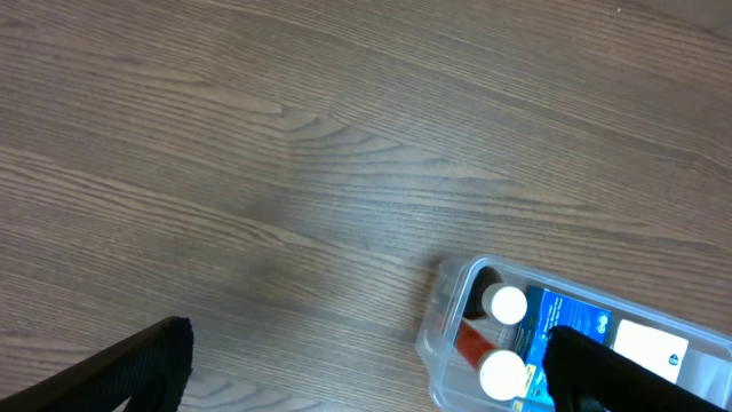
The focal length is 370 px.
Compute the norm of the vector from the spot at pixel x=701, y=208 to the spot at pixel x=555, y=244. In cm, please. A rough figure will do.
20 cm
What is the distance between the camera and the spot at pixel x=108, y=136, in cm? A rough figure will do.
36 cm
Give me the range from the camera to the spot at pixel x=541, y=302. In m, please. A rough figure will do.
0.38 m
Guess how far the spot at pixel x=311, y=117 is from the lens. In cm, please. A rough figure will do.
39 cm
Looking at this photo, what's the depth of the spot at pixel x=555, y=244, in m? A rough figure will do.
0.42 m
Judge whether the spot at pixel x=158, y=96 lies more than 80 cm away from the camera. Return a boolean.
False
